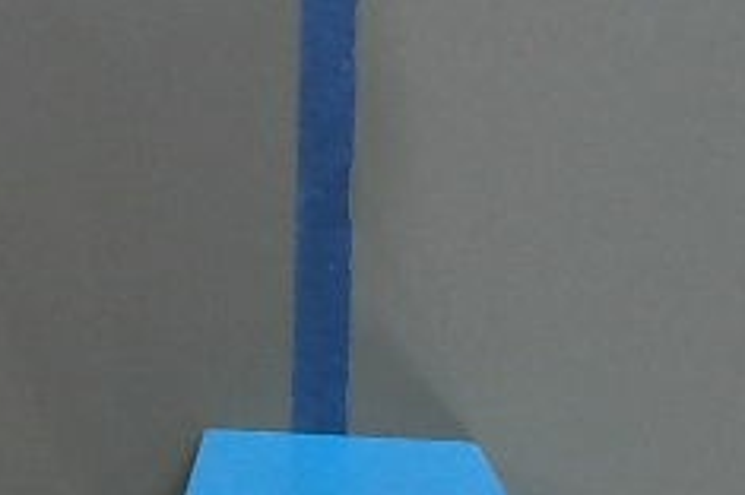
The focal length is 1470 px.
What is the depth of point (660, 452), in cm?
25.7
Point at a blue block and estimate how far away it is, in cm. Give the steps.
Position in the image: (432, 471)
Edges: (193, 470), (503, 490)
Apparent size = sqrt((503 - 193)^2 + (490 - 470)^2) = 311 px
Physical size: about 4.8 cm
Depth = focal length * physical size / apparent size = 1470 * 4.8 / 311 = 22.7 cm
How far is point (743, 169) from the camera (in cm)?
25.6
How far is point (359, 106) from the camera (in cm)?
25.9
